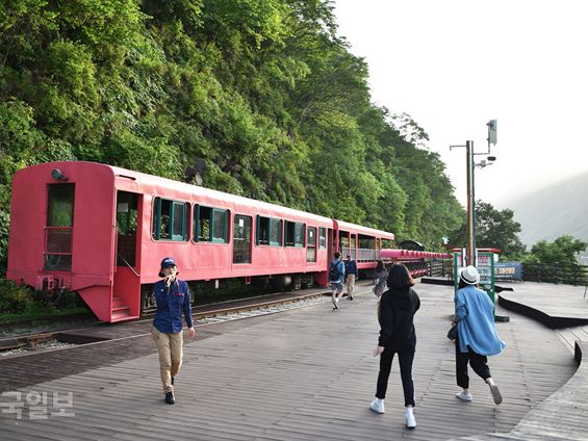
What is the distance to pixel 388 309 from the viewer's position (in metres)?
5.31

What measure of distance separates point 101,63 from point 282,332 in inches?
543

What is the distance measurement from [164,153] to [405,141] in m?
53.3

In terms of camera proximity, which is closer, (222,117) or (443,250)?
(222,117)

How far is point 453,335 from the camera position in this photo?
20.1ft

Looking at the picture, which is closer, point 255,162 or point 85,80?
point 85,80

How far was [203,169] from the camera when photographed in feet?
78.7

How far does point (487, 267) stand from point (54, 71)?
13582 mm

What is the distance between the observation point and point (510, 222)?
56185mm

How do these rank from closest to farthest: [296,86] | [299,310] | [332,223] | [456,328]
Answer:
1. [456,328]
2. [299,310]
3. [332,223]
4. [296,86]

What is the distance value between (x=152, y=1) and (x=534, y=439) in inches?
1030

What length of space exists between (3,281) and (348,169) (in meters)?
33.0

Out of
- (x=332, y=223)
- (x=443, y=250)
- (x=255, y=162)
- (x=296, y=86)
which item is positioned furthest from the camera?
(x=443, y=250)

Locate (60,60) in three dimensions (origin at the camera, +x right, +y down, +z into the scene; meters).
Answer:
(-7.01, -4.81, 16.66)

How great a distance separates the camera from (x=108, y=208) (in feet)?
34.6

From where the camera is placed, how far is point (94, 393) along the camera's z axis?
578cm

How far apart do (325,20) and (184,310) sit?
33.7 meters

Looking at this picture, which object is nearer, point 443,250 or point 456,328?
point 456,328

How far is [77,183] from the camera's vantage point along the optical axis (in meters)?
10.9

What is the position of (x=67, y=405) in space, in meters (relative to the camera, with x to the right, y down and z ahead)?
(-2.17, 1.77, 5.31)

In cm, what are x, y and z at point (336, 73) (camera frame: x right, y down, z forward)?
(292, -1010, 3835)

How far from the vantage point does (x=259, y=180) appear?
2989 cm

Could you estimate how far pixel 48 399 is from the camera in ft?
18.0
